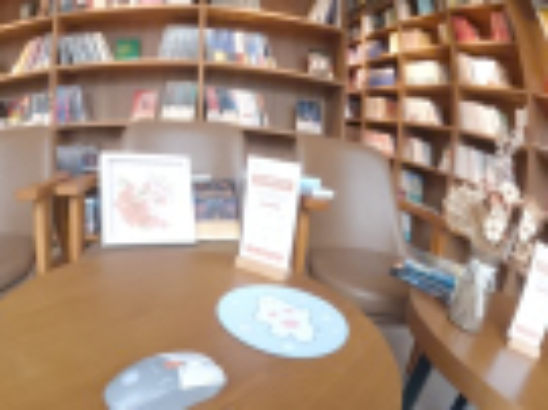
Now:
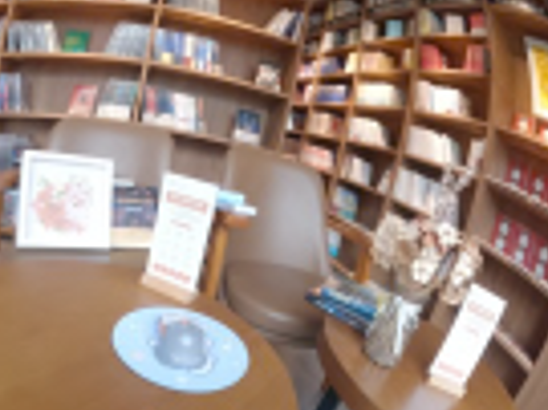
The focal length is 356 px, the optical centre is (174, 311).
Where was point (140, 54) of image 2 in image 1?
[193, 55]
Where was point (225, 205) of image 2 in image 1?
[304, 189]
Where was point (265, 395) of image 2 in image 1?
[368, 359]
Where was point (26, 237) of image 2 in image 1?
[112, 235]
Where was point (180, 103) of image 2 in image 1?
[241, 99]
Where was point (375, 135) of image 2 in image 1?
[429, 115]
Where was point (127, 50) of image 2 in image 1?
[180, 53]
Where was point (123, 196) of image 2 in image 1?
[203, 191]
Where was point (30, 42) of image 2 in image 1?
[82, 54]
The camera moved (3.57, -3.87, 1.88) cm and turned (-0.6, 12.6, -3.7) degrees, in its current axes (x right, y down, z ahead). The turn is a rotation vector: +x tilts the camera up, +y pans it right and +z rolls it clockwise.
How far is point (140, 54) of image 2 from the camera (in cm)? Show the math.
In image 1: (193, 55)
Lens distortion: too large to triangulate
Depth by eye ≈ 158.1 cm
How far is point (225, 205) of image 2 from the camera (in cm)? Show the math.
In image 1: (304, 189)
Lens distortion: too large to triangulate
Depth by eye ≈ 92.1 cm
